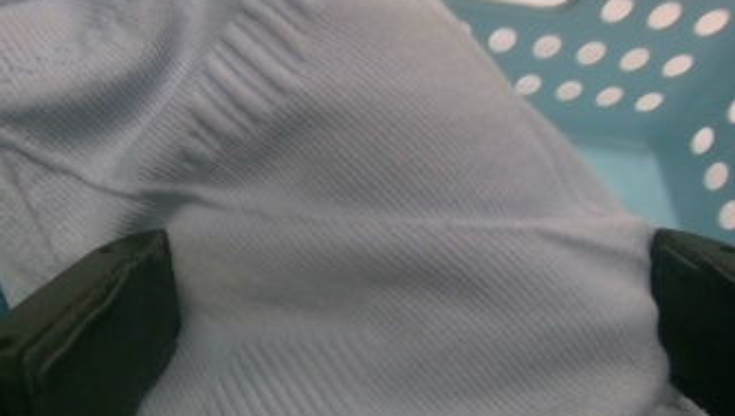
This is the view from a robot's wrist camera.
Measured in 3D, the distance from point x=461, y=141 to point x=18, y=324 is 6.6 centimeters.
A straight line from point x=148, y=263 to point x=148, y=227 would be 1.1 centimeters long.
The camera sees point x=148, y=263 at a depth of 7.5 centimeters.
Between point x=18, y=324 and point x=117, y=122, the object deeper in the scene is point x=117, y=122.
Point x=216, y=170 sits 8.0 centimeters from the camera.
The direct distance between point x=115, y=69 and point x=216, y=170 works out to 2.5 centimeters.
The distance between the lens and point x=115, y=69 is 8.1 centimeters.
